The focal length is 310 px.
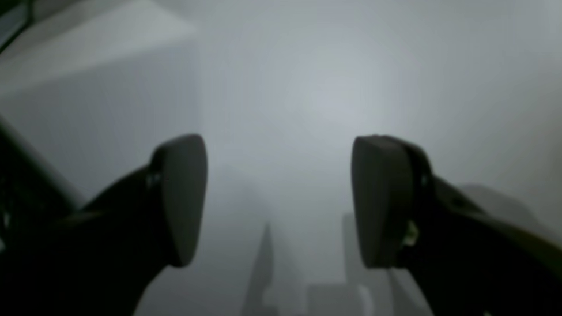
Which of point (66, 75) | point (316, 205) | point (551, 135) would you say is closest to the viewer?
point (551, 135)

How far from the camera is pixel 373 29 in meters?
0.223

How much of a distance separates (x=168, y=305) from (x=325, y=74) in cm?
26.1

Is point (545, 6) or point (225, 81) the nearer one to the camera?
point (545, 6)

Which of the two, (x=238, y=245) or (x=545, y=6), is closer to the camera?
(x=545, y=6)

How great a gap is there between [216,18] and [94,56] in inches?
7.33

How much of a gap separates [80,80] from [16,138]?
6.57 inches

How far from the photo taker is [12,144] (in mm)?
447

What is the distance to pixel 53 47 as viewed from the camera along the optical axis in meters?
0.432

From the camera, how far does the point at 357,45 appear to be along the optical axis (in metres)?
0.228

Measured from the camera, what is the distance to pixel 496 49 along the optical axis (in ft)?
0.602

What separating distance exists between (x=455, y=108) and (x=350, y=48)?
0.084 meters

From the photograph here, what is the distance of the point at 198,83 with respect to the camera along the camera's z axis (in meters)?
0.305

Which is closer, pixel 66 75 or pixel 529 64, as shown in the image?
pixel 529 64

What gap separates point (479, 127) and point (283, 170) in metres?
0.139

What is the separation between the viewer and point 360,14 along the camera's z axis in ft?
0.750

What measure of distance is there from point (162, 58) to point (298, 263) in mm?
246

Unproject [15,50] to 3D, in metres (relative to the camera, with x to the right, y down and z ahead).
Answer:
(-0.404, -0.163, 0.485)

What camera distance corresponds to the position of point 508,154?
0.579ft

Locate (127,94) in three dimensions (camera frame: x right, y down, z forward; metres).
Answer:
(-0.170, -0.070, 0.353)

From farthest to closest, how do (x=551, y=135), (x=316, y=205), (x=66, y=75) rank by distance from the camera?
(x=66, y=75), (x=316, y=205), (x=551, y=135)

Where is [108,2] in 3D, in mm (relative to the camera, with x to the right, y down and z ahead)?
(-205, -184, 381)

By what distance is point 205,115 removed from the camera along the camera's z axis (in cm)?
29.9
